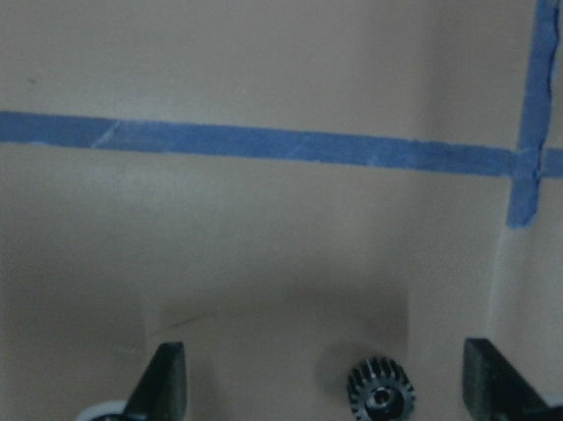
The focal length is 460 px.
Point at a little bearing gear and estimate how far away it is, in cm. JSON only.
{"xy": [379, 389], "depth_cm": 15.2}
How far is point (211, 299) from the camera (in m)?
0.155
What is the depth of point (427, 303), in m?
0.157
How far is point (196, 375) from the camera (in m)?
0.158
